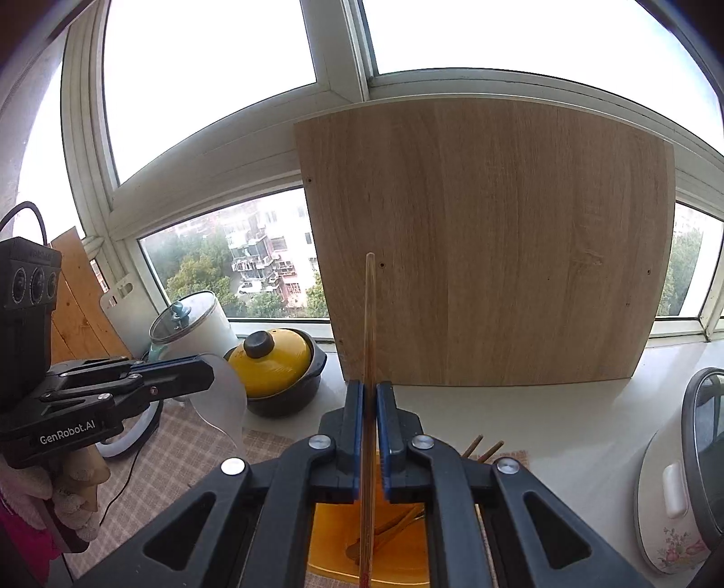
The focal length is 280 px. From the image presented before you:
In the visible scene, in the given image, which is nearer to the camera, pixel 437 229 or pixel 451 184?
pixel 451 184

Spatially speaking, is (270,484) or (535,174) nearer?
(270,484)

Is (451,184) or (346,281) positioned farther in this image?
(346,281)

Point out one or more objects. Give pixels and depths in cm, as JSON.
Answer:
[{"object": "wooden board", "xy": [493, 244], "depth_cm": 30.5}, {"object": "yellow bin", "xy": [334, 533], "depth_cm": 22.3}]

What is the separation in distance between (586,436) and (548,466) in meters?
0.086

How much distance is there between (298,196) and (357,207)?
17.5 cm

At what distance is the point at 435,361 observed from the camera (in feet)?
1.349

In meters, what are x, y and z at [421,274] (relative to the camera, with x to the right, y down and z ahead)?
(0.074, -0.052, 0.349)

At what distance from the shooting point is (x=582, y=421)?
0.306 m

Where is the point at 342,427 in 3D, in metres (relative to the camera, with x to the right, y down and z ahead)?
(-0.007, 0.038, 0.089)

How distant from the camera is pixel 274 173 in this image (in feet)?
1.162

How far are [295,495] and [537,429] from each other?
1.308 ft

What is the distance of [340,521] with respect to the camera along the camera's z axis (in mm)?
237

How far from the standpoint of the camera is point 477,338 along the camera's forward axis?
374mm

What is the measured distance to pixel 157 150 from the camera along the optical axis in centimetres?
38.1

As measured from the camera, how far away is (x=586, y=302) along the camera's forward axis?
300 mm

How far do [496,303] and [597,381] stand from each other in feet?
0.886

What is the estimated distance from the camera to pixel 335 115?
0.271m
